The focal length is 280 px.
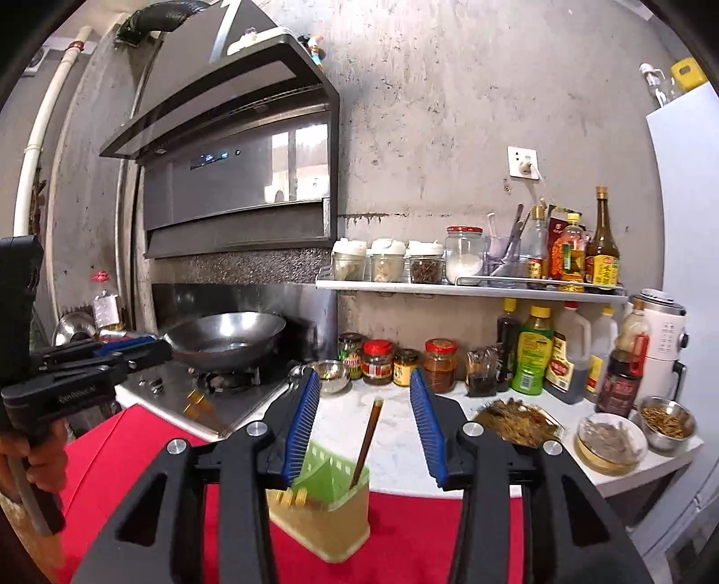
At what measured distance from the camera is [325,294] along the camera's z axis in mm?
799

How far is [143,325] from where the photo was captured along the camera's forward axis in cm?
110.8

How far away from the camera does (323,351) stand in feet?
2.753

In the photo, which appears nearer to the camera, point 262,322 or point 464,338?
point 464,338

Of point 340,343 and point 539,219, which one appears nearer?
point 539,219

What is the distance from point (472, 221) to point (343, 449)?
0.619 m

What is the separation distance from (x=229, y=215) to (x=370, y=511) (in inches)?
34.85

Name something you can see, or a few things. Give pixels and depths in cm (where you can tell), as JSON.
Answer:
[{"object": "red cloth", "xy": [113, 454]}, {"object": "green holder", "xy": [335, 508], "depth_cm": 22.0}]

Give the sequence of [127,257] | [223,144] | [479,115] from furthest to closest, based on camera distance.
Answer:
[127,257] > [223,144] > [479,115]

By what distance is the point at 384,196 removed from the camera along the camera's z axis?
2.304ft

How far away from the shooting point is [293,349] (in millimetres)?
868

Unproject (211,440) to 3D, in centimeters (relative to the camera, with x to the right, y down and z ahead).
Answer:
(-30.7, 27.2, 45.7)

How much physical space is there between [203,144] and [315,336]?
783 mm

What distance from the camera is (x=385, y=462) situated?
448mm

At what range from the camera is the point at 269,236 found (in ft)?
2.547

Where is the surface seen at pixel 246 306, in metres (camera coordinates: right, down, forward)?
(-0.392, -0.002, 0.884)

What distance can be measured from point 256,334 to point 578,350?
0.923 metres

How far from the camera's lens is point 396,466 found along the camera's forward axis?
0.437m
